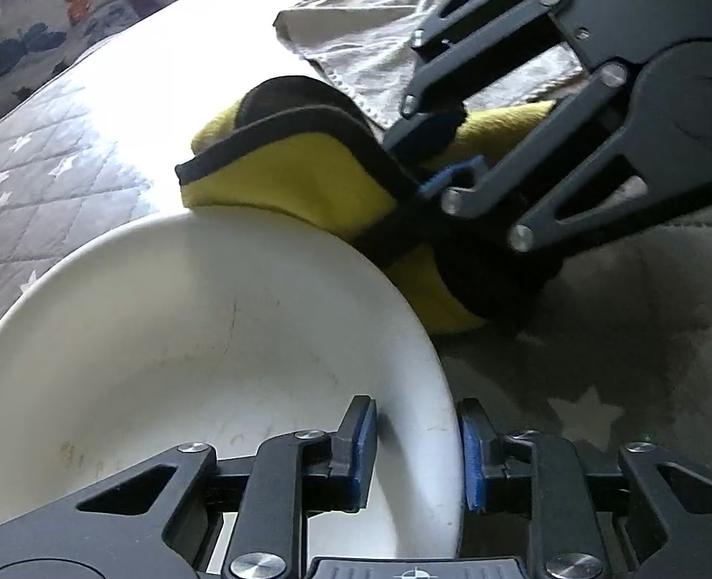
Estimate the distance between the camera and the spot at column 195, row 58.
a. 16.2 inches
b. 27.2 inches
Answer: a. 16.2 inches
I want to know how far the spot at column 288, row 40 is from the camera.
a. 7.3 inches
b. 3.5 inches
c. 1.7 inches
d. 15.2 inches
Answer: d. 15.2 inches
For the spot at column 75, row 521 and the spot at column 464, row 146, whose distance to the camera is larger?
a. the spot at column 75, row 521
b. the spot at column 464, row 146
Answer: b. the spot at column 464, row 146
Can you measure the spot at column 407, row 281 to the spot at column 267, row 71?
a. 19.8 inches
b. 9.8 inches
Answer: b. 9.8 inches
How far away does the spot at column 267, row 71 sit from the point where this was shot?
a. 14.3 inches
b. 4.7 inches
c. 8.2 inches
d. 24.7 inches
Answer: a. 14.3 inches
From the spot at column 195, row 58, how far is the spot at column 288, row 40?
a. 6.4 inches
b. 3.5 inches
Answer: b. 3.5 inches
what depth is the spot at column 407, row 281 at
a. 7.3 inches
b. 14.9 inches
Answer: a. 7.3 inches
